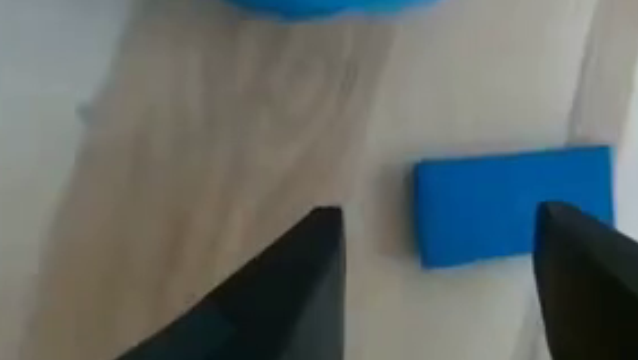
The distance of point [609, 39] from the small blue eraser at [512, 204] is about five centimetres.
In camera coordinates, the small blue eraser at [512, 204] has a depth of fourteen centimetres.
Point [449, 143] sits fourteen centimetres from the camera.
